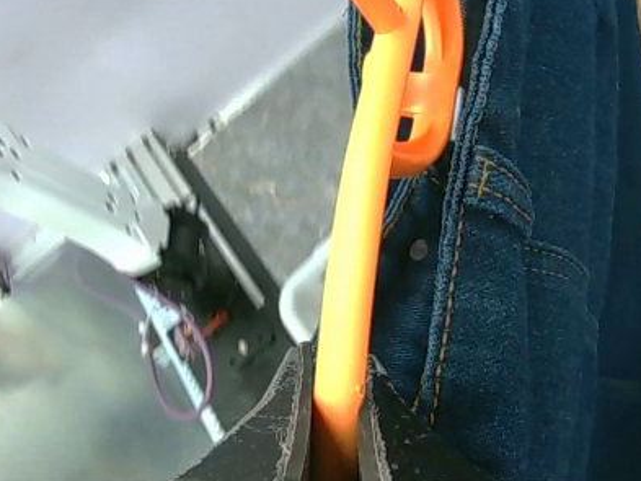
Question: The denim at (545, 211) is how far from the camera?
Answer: approximately 15.8 centimetres

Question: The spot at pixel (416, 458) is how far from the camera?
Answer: approximately 8.3 centimetres

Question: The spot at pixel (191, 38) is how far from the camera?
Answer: approximately 88.2 centimetres

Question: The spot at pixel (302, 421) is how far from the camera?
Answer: approximately 9.9 centimetres

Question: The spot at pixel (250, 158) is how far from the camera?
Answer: approximately 84.8 centimetres

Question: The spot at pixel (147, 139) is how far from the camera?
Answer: approximately 93.9 centimetres

